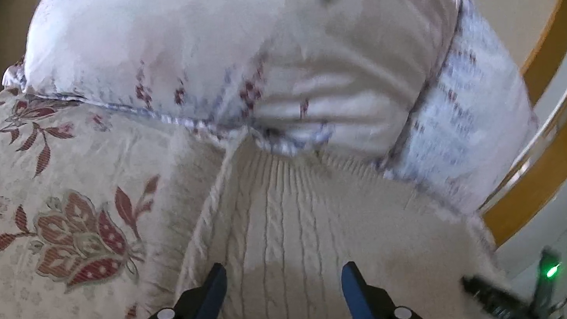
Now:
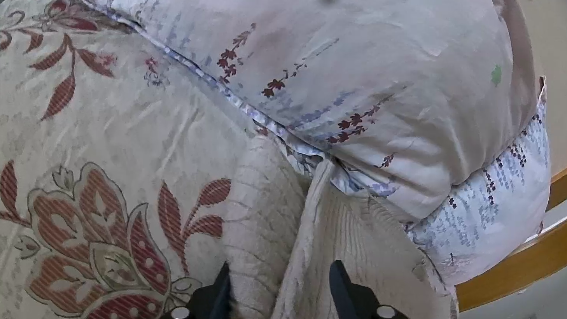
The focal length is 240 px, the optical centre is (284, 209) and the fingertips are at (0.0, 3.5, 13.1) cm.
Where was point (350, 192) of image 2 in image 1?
[294, 153]
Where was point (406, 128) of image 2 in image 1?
[302, 72]
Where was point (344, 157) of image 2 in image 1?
[270, 123]
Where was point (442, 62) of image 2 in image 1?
[295, 4]
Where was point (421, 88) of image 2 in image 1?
[289, 33]
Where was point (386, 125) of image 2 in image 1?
[280, 78]
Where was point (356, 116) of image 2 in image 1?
[247, 83]
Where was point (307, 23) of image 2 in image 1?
[174, 38]
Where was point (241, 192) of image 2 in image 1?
[166, 172]
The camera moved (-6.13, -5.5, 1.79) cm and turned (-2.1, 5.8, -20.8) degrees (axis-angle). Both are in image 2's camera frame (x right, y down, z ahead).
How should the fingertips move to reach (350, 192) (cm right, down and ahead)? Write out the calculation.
In image 1: (294, 153)
Lens distortion: small
Without the rotation = (294, 153) rotated by (2.1, -5.8, 20.8) degrees = (291, 147)
Shift in x = 291 - 350 = -59 px
Pixels from centre = 291 - 284 = 7 px
Depth = (focal length * move right - pixels from centre * move ahead) / shift = (240 * (-6.13) - 7 * 1.79) / (-59) = (-1471.2 - 12.53) / (-59) = -1483.73 / (-59) = 25.1 cm
Right of the camera = (x - centre x) * depth / focal length = (350 - 284) * 25.1 / 240 = 6.9 cm
Down from the camera = (y - centre y) * depth / focal length = (192 - 209) * 25.1 / 240 = -1.8 cm
Offset = (right, down, depth) - fingertips = (6.9, -1.8, 25.1) - (0.0, 3.5, 13.1) = (6.9, -5.3, 12.0) cm
If I closed now, would that point be between the fingertips? no
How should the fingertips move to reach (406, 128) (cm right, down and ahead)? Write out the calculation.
In image 1: (302, 72)
Lens distortion: too large to triangulate
Depth: about 17.5 cm
Right of the camera: about 10.3 cm
Down from the camera: about -6.8 cm
Offset = (right, down, depth) - fingertips = (10.3, -6.8, 17.5) - (0.0, 3.5, 13.1) = (10.3, -10.3, 4.4) cm
If I closed now, would that point be between the fingertips? no
